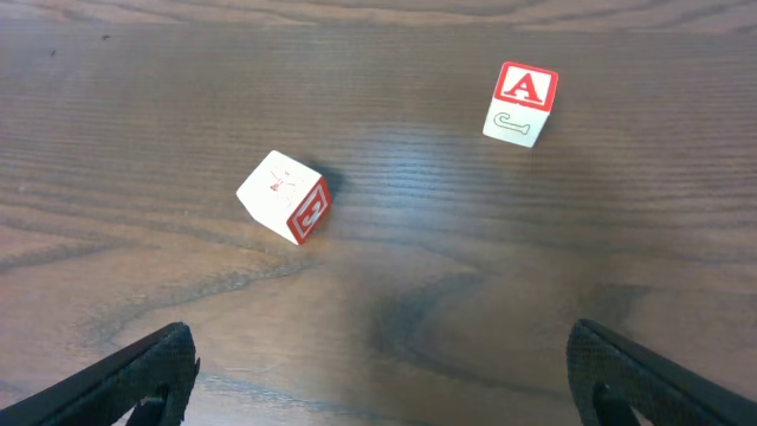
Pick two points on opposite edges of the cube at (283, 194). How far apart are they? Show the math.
Real size: about 4.0 cm
Endpoints: (253, 171), (318, 220)
Size in pixels = sqrt((318 - 253)^2 + (220 - 171)^2) = 81 px
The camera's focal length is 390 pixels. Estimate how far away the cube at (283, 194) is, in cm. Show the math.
Depth = focal length * real size / size in pixels = 390 * 4.0 / 81 = 19.3 cm
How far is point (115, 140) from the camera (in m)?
0.237
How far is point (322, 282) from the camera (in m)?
0.189
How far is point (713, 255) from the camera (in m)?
0.184
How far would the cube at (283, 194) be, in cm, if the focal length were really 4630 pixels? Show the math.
Depth = focal length * real size / size in pixels = 4630 * 4.0 / 81 = 228.6 cm
